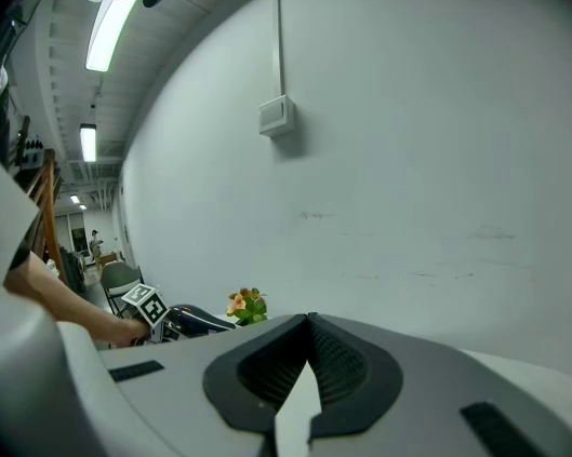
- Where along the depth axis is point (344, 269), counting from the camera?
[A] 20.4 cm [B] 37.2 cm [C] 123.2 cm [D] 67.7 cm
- B
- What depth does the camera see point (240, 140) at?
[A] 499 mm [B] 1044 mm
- A
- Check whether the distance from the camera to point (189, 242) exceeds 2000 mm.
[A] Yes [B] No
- B
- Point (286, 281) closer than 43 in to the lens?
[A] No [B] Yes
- B
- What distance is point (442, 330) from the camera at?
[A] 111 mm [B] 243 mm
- B
